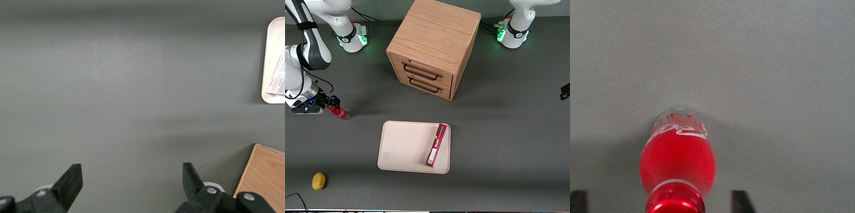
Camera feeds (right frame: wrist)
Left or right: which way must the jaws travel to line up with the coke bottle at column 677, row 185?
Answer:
right
